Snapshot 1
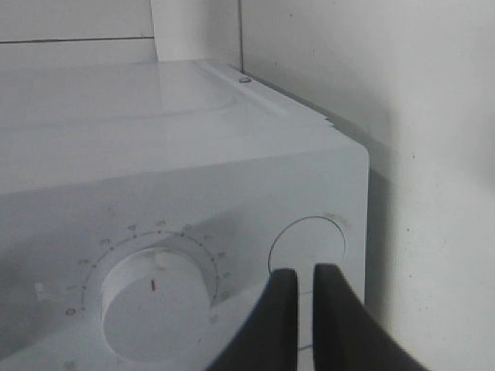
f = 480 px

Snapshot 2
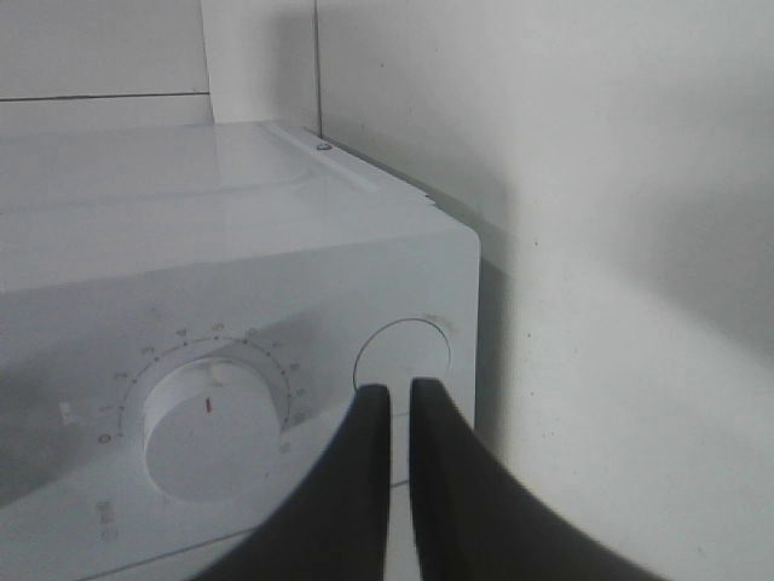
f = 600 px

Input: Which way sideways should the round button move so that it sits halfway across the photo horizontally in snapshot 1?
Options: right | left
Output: right
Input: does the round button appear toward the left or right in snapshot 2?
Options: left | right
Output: left
